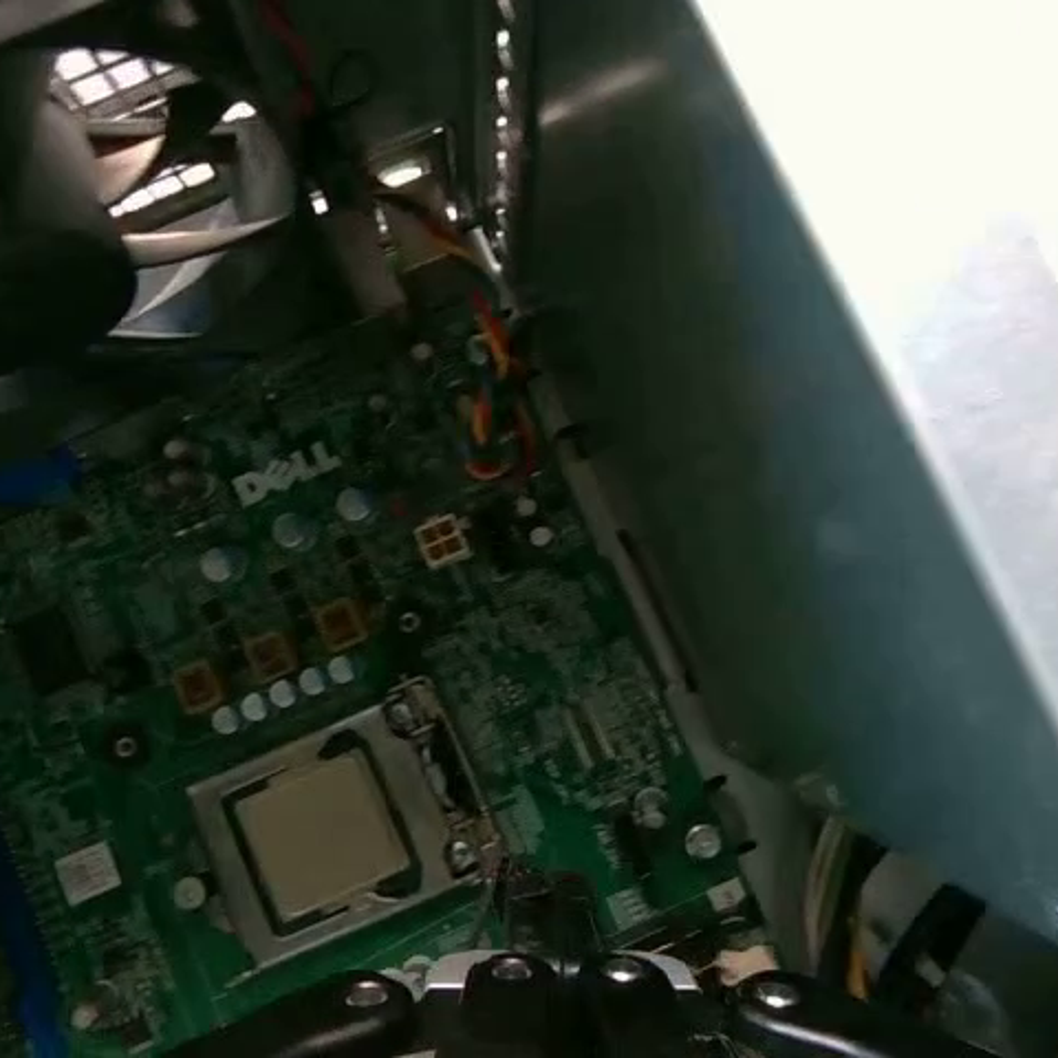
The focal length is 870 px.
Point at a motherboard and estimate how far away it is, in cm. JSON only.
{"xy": [283, 684], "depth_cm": 20.4}
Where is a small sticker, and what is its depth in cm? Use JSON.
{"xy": [87, 871], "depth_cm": 20.7}
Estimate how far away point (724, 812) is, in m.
0.217
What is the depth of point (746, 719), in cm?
18.5
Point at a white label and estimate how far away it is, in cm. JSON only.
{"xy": [294, 468], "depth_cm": 21.7}
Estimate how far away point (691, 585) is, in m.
0.183
